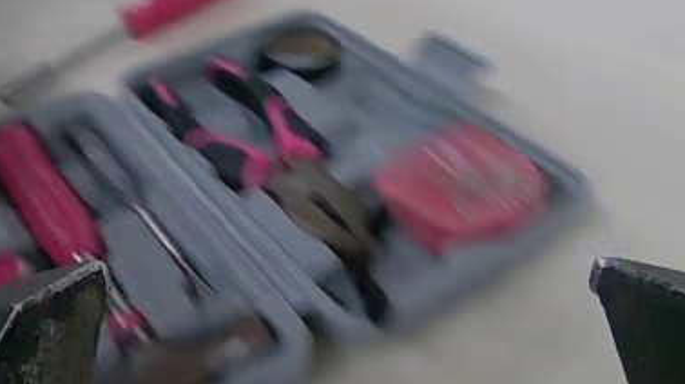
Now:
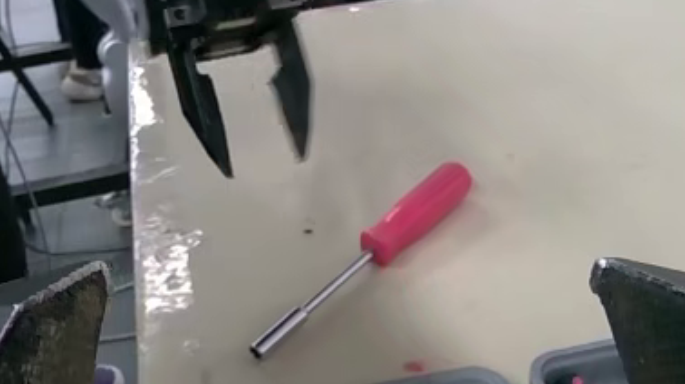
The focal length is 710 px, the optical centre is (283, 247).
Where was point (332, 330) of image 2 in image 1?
out of view
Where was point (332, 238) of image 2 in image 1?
out of view
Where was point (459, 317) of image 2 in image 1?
[73, 78]
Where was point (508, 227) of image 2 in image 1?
[115, 13]
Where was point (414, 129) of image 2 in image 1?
out of view
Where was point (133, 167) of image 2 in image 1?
out of view
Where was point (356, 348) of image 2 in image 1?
out of view
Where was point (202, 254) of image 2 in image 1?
out of view
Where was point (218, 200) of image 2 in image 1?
out of view
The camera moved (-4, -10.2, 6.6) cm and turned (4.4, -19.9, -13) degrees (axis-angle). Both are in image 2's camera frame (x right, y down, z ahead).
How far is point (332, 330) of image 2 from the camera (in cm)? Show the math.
In image 1: out of view, so can't triangulate
Depth: about 33.5 cm
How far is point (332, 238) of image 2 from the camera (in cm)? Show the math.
In image 1: out of view, so can't triangulate
Depth: about 39.3 cm
